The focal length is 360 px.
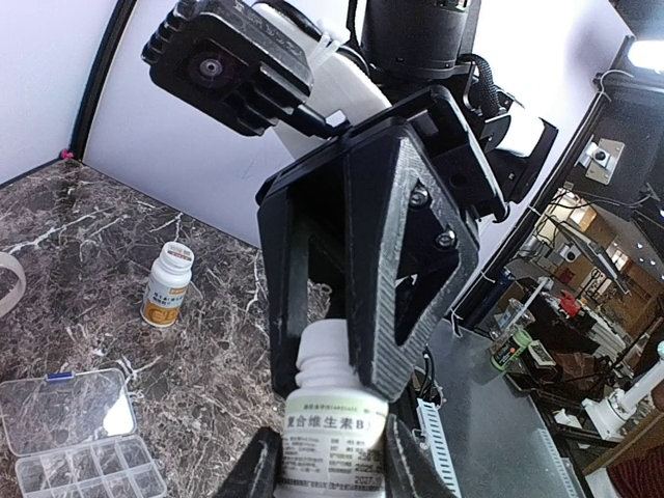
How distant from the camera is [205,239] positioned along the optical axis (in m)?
0.642

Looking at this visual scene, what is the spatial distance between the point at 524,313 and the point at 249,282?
74.3 centimetres

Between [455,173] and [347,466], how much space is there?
108 mm

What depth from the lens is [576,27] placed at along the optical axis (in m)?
0.541

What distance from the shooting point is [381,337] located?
0.296ft

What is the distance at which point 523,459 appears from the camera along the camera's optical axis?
52.2 centimetres

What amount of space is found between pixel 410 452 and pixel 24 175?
74.3 centimetres

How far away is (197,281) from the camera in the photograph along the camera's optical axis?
1.739ft

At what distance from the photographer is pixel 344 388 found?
0.283 ft

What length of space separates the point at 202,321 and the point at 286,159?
368 mm

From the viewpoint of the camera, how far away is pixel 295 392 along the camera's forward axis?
91mm

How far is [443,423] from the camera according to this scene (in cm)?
51.8

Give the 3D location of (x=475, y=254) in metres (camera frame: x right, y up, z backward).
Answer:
(0.061, -0.001, -0.133)

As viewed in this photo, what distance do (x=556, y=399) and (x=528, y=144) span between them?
733mm

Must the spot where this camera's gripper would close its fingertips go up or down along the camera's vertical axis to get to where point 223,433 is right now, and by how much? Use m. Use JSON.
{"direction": "down", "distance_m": 0.143}

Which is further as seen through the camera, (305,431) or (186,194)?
(186,194)

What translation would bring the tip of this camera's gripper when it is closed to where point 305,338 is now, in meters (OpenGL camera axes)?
(-0.008, 0.028, -0.010)

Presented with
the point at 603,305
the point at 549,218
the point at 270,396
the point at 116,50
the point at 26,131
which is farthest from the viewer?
the point at 603,305

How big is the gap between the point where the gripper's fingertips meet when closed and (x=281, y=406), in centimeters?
35.5

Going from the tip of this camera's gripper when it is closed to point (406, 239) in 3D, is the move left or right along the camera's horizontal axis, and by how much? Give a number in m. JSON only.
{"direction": "right", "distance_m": 0.027}

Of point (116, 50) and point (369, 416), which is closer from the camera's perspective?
point (369, 416)

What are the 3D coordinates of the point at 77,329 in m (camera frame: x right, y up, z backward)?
(-0.285, -0.091, -0.338)

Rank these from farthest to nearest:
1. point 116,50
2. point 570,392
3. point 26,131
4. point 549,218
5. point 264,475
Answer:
point 570,392 → point 549,218 → point 116,50 → point 26,131 → point 264,475

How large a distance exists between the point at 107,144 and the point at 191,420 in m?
0.641

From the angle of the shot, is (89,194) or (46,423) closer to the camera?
(46,423)

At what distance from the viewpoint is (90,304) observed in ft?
1.240

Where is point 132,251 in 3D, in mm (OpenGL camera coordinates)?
(-297, -1, -501)
